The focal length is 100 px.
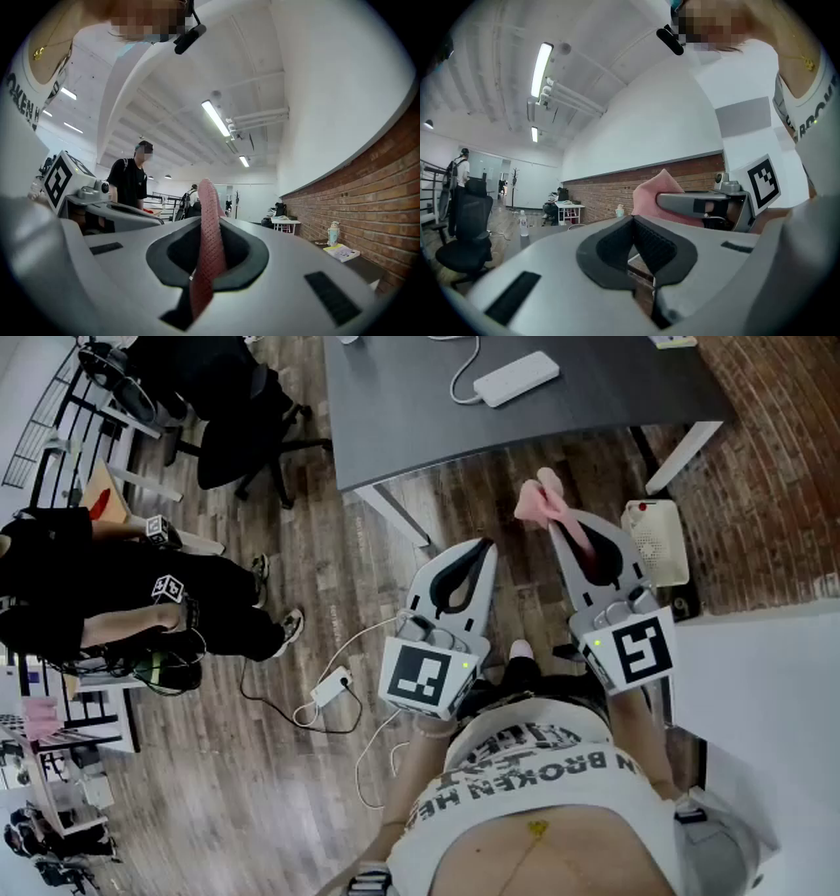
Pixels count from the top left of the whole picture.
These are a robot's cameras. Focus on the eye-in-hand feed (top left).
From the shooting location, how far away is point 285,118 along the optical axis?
1.73 meters

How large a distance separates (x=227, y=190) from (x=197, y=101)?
546.3 cm

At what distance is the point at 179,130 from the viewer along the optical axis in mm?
3636

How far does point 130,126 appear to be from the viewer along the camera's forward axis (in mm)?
3108

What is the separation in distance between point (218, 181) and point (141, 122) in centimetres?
537.7

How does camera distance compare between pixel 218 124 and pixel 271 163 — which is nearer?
pixel 218 124

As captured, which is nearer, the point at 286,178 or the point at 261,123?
the point at 261,123

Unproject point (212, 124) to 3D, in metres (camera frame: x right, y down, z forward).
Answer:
(0.073, -1.413, 3.180)

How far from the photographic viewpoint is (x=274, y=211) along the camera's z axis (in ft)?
12.72

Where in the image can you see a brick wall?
[374,191]

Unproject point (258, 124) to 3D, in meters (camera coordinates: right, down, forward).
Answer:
(1.119, -0.988, 2.097)

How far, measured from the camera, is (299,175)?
151.6 cm

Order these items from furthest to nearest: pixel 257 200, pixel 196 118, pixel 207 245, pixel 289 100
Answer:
1. pixel 257 200
2. pixel 196 118
3. pixel 289 100
4. pixel 207 245

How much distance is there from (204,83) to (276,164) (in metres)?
5.47

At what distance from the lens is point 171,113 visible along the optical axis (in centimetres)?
265.9

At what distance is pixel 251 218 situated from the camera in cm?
495.5

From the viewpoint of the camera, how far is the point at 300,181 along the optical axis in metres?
1.48

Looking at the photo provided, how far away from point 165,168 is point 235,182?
15.434 feet
